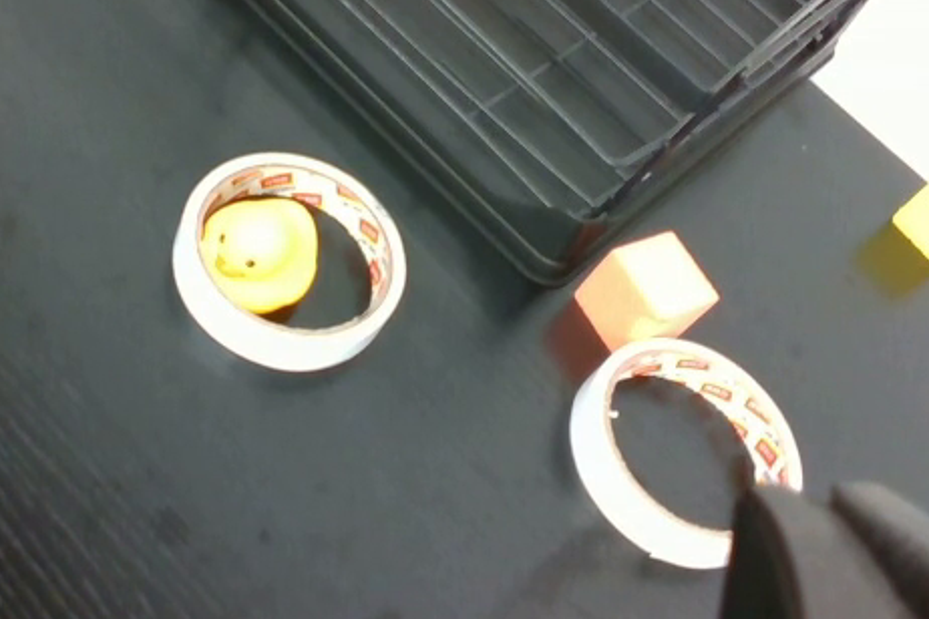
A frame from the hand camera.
**what is distance of the tape roll at pixel [312, 181] to the camera
Give it in cm. Say it as you would aloud.**
Fifty-one centimetres

**Tell me if the tape roll at pixel [312, 181] would slide into a 16 centimetres opening without touching the sides.**
Yes

**Would the orange cube at pixel [648, 290] make it through a 3 centimetres-wide passage?**
No

